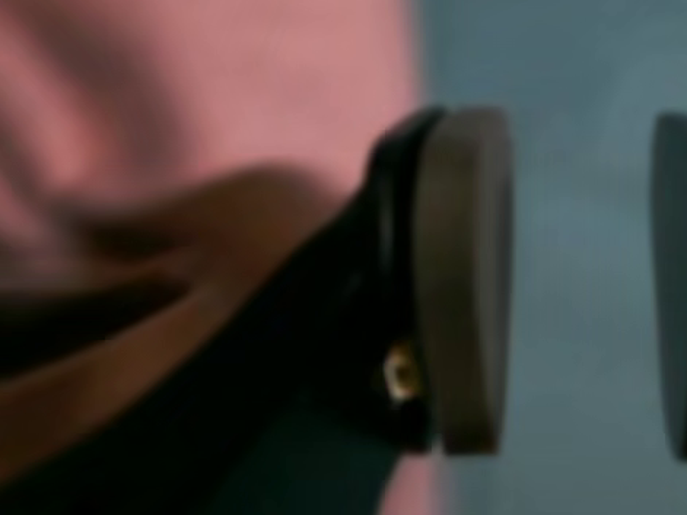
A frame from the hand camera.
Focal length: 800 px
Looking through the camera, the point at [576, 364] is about 19.8 cm away.
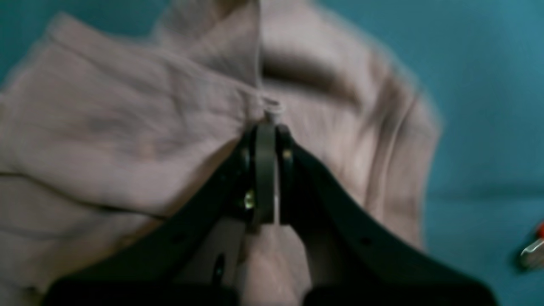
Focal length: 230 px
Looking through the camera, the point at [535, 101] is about 12.7 cm away.
